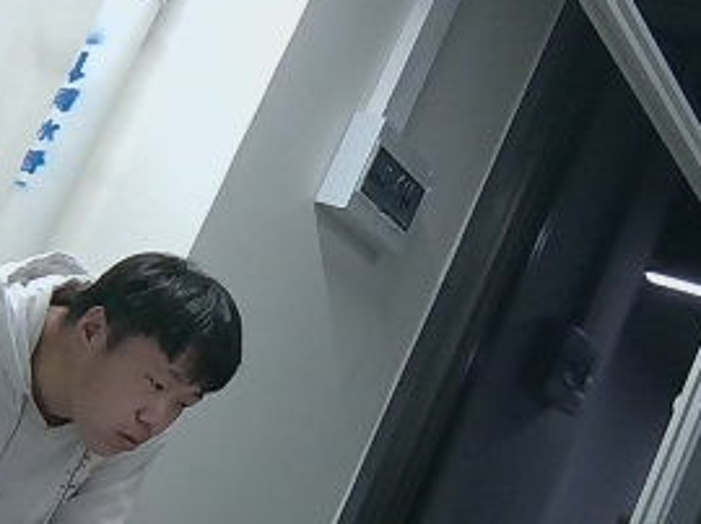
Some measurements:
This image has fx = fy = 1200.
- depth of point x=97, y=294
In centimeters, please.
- 146.5 centimeters
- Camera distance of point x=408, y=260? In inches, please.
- 122.1 inches
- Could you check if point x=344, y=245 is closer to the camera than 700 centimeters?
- yes
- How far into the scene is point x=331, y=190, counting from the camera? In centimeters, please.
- 273.7 centimeters
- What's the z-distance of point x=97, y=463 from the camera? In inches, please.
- 66.5 inches
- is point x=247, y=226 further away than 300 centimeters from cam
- no
